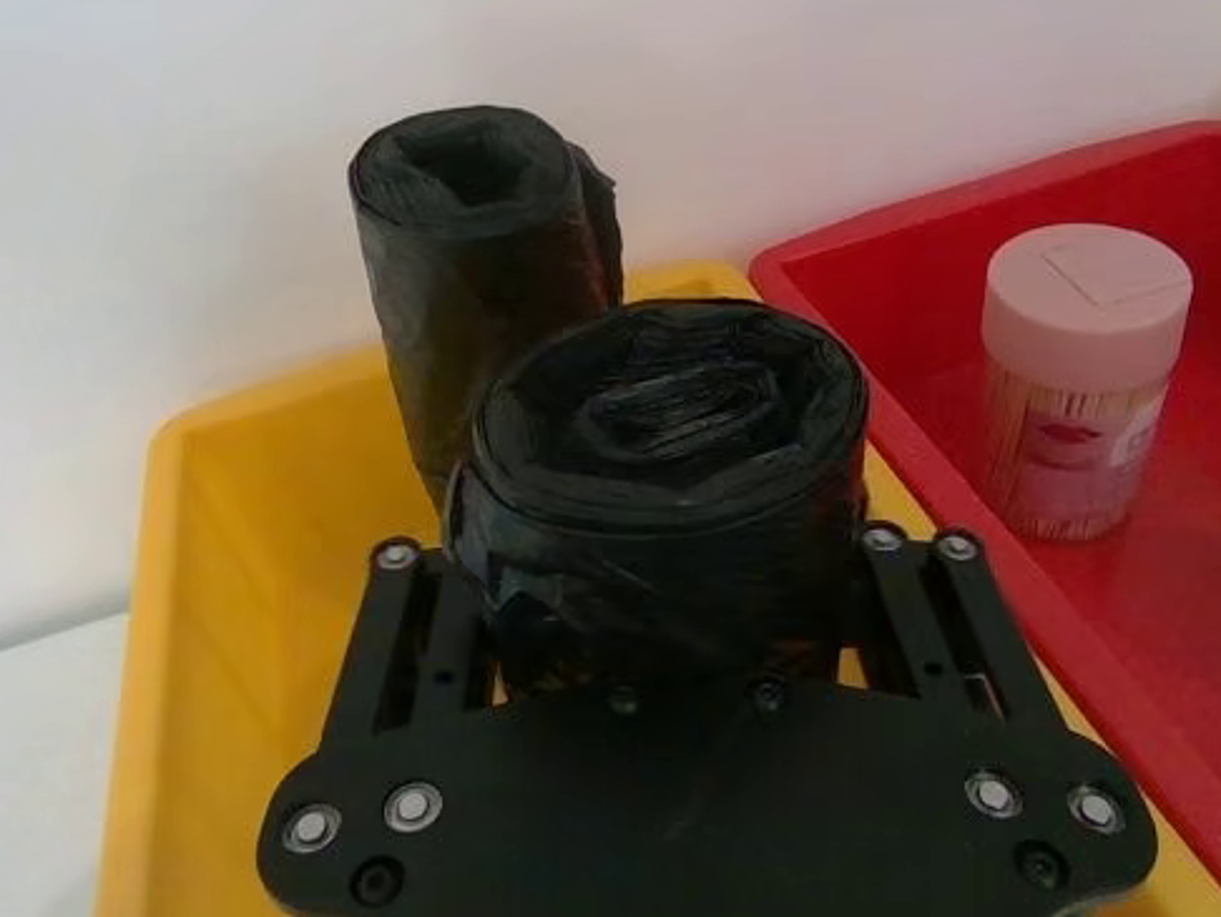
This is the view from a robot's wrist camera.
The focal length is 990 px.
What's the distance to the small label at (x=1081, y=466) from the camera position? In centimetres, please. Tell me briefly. The estimated depth of the small label at (x=1081, y=466) from the camera is 28 cm.
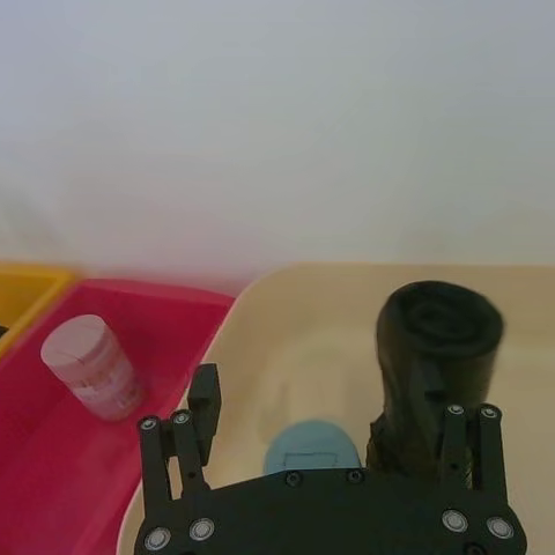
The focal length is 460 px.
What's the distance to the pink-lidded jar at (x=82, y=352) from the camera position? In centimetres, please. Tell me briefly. The estimated depth of the pink-lidded jar at (x=82, y=352) from the camera is 32 cm.
